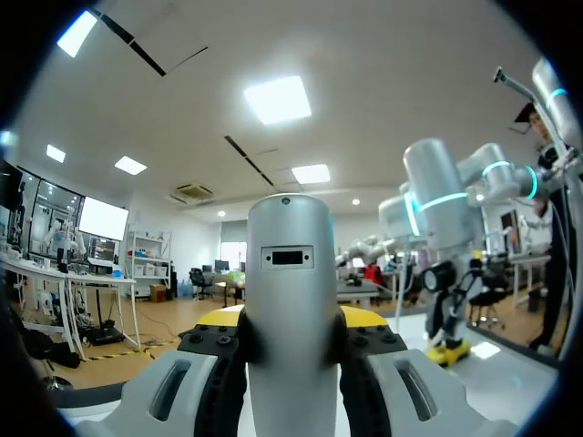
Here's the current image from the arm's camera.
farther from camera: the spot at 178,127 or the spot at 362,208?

the spot at 362,208

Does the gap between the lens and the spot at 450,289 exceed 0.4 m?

no

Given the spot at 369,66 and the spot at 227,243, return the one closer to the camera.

the spot at 369,66

